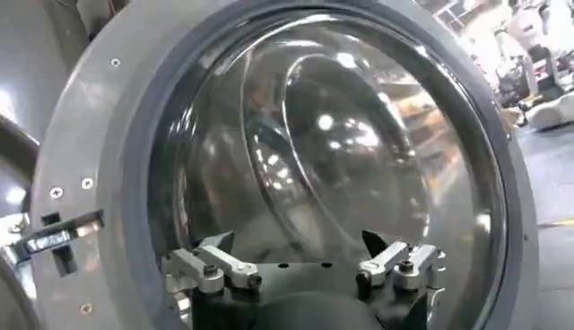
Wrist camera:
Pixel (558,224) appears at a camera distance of 122 centimeters.
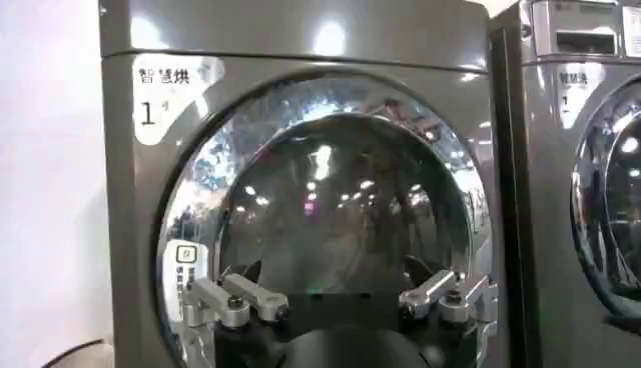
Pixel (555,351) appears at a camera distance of 64 centimeters.
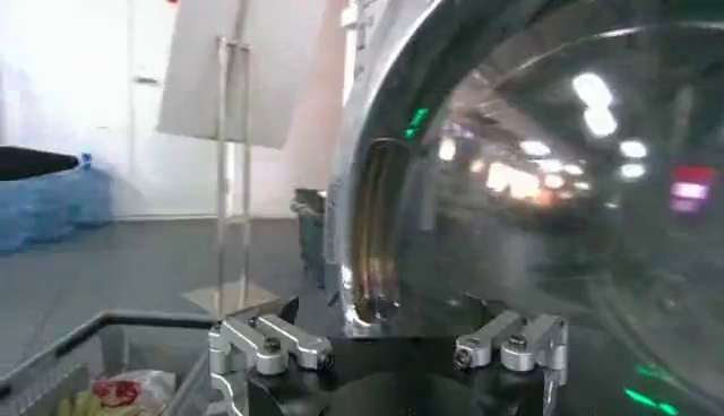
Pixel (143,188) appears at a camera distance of 303 centimeters.
